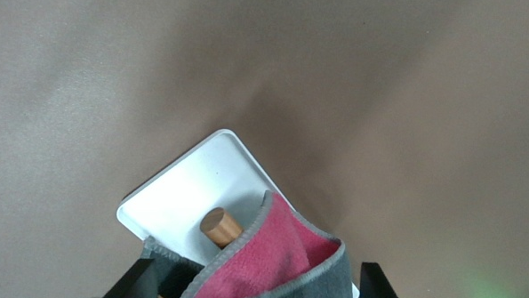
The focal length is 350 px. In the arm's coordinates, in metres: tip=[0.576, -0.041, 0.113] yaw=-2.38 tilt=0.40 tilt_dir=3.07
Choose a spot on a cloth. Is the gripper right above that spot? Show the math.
Cloth: at (260, 290)
Where the gripper would land: (258, 280)
Error right in the picture ≈ 0.000 m
Error up in the picture ≈ -0.006 m
Picture right, in the arm's axes = (cos(yaw), sin(yaw)) = (cos(-2.38), sin(-2.38)) = (-0.724, -0.690)
Picture up, in the arm's axes = (-sin(yaw), cos(yaw)) = (0.690, -0.724)
Move = error right × picture right + error up × picture up = 0.000 × (-0.724, -0.690) + (-0.006) × (0.690, -0.724) = (-0.004, 0.004) m
Goal = tip + move = (0.576, -0.041) + (-0.004, 0.004) = (0.572, -0.037) m
Length of the move = √((-0.004)² + 0.004²) = 0.006 m
Lined up (within 0.02 m)? 0.006 < 0.02, so yes
